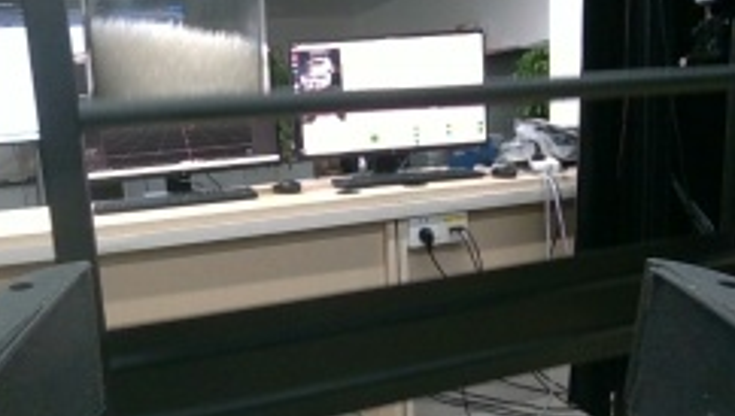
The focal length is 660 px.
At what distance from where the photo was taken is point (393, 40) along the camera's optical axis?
6.035ft

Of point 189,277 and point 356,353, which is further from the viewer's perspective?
point 189,277

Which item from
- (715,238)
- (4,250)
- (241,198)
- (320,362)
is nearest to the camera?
(320,362)

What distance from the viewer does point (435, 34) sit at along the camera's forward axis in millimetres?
1855

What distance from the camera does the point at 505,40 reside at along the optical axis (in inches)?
220.82

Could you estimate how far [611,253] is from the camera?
0.33 metres

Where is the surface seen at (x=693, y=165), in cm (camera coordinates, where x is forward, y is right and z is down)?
(135.1, 63.5, -8.1)

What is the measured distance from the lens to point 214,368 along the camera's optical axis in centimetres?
24.9

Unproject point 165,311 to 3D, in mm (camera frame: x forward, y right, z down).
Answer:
(1344, -426, 218)

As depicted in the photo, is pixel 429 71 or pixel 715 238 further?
pixel 429 71

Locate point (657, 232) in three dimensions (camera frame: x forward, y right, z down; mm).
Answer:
(1377, 579, 51)

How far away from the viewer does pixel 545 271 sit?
31.3cm

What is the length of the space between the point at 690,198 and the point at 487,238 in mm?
455

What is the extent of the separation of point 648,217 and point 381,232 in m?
0.55

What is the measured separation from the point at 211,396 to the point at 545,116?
195.3 centimetres

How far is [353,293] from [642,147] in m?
1.23

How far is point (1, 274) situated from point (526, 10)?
492.5 cm

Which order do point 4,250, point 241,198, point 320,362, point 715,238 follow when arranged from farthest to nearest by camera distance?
point 241,198 → point 4,250 → point 715,238 → point 320,362

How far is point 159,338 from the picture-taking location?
0.24 metres

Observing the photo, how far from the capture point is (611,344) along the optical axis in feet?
1.11

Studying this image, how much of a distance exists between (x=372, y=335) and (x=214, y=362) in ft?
0.22

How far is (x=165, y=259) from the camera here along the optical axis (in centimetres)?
133.4

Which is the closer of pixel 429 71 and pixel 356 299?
pixel 356 299
